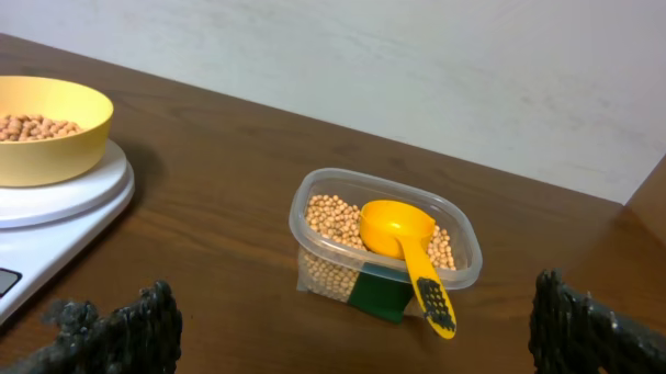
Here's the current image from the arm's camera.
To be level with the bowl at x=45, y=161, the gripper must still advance 0.163 m.
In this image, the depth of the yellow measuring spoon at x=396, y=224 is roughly 0.314 m.
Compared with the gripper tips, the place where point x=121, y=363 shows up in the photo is lower.
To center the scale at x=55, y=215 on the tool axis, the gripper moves 0.218 m left and 0.054 m down.
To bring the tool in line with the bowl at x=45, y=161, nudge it left.
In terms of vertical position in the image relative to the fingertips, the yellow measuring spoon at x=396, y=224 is further up.
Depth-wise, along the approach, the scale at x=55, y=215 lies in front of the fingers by 0.157 m.
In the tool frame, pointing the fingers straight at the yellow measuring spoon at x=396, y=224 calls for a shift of 0.042 m right and 0.086 m down.
